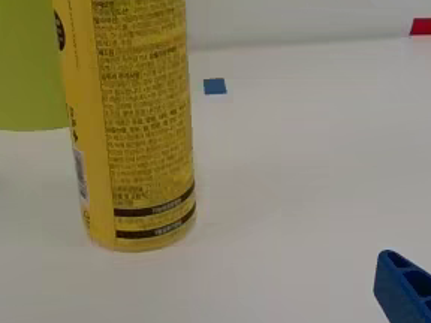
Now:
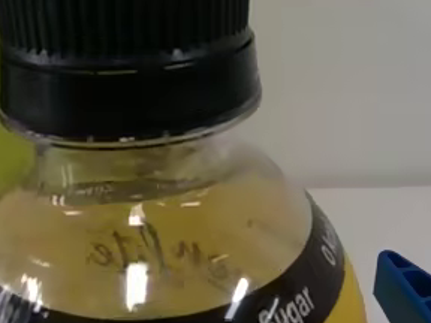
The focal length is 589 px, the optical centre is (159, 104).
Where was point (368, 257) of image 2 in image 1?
[261, 76]
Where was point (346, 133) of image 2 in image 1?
[252, 10]
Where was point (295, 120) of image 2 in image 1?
[217, 2]
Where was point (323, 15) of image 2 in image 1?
out of view
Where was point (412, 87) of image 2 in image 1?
out of view
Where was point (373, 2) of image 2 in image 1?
out of view
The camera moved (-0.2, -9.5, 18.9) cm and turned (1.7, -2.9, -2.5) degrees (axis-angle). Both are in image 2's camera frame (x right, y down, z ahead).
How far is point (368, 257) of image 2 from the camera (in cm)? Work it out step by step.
Same point in image 1: (261, 76)
Lens distortion: small
With the camera's turn undone = (261, 76) rotated by (-1.7, 2.9, 2.5) degrees = (293, 98)
Shift in y = 98 − 257 = -159 px
Pixels from centre = 98 − 104 = -6 px
Depth = (focal length × move down − pixels from centre × move ahead) ÷ shift = (589 × (-9.5) − (-6) × 18.9) ÷ (-159) = (-5595.5 − (-113.4)) ÷ (-159) = -5482.1 ÷ (-159) = 34.5 cm
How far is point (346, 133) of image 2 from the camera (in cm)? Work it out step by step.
Same point in image 1: (252, 10)
Lens distortion: small
With the camera's turn undone = (252, 10) rotated by (-1.7, 2.9, 2.5) degrees = (286, 32)
Shift in y = 32 − 133 = -101 px
Pixels from centre = 32 − 104 = -72 px
Depth = (focal length × move down − pixels from centre × move ahead) ÷ shift = (589 × (-9.5) − (-72) × 18.9) ÷ (-101) = (-5595.5 − (-1360.8)) ÷ (-101) = -4234.7 ÷ (-101) = 41.9 cm
